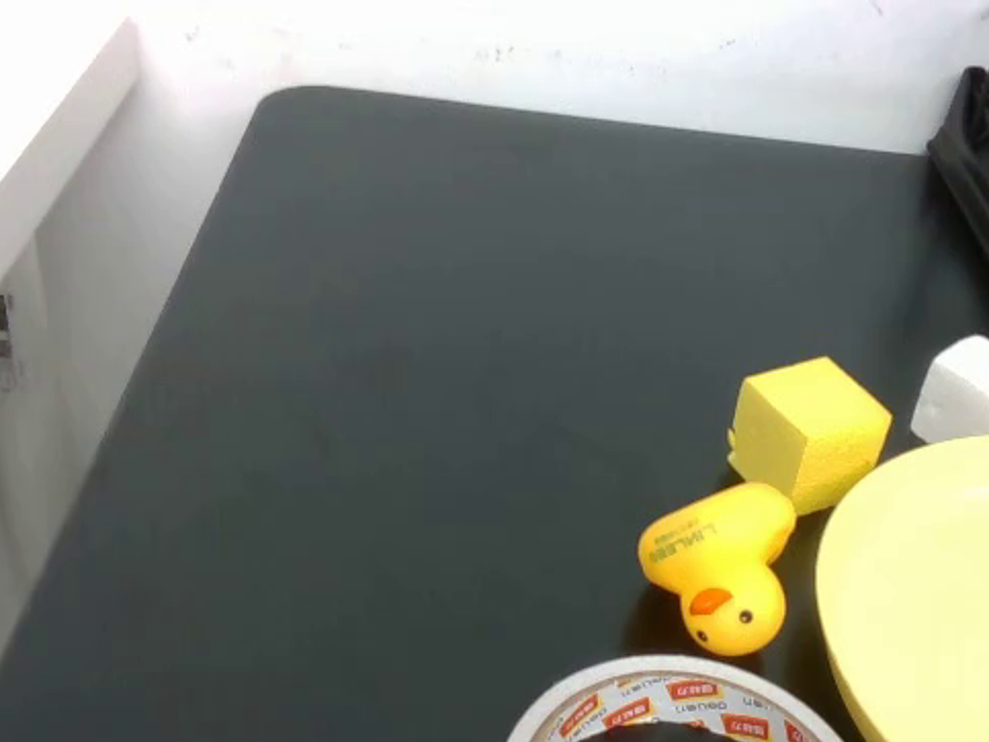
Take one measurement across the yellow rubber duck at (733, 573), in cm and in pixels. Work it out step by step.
Real size: about 4.5 cm
Opposite edges: (702, 501), (763, 644)
Apparent size = sqrt((763 - 702)^2 + (644 - 501)^2) = 155 px
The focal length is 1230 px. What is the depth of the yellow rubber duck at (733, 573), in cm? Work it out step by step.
Depth = focal length * real size / apparent size = 1230 * 4.5 / 155 = 35.7 cm
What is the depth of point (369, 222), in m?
0.523
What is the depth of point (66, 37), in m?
0.590
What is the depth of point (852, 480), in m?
0.413
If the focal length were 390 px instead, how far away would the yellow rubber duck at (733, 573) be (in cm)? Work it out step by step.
Depth = focal length * real size / apparent size = 390 * 4.5 / 155 = 11.3 cm
